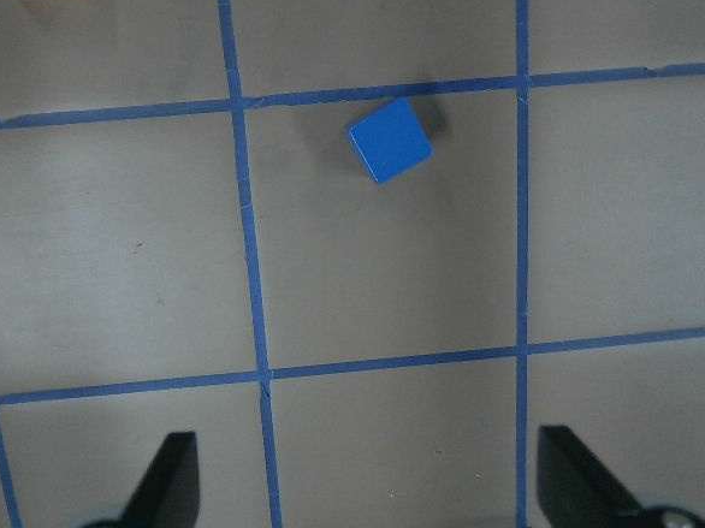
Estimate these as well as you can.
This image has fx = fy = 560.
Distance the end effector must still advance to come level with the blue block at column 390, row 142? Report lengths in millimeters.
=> That'd be 274 mm.
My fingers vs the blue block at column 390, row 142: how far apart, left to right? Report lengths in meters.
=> Approximately 0.038 m right.
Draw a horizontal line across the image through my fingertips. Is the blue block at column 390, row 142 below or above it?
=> In the image, the blue block at column 390, row 142 is above the fingertips.
